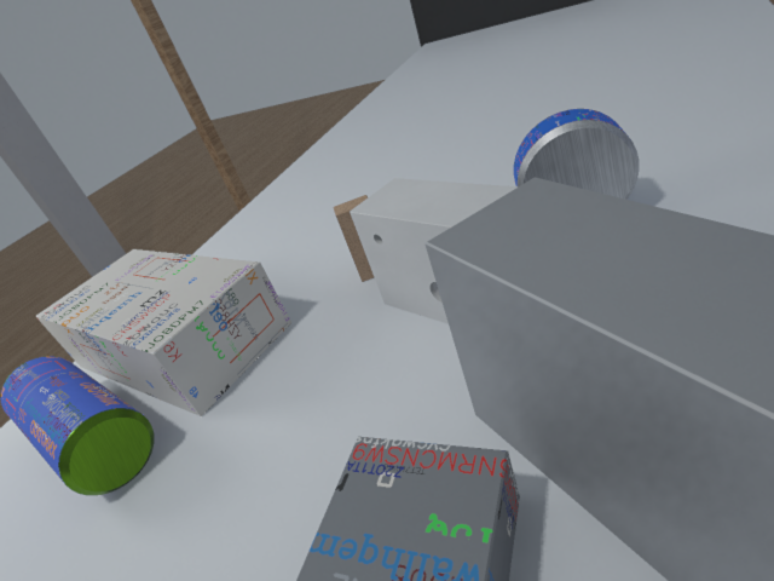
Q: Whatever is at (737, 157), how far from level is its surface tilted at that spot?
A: About 0 deg.
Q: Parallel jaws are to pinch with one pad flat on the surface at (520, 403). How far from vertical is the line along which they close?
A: About 90 deg.
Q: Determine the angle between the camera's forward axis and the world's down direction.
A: About 57 deg.
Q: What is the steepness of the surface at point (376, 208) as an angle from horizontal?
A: About 1 deg.
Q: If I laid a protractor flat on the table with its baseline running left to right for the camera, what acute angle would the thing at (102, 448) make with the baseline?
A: About 38 deg.
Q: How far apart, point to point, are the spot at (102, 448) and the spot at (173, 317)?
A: About 9.0 centimeters.
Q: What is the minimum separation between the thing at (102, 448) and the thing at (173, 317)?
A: About 1.2 centimeters.
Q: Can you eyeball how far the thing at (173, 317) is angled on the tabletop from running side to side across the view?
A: About 32 deg.
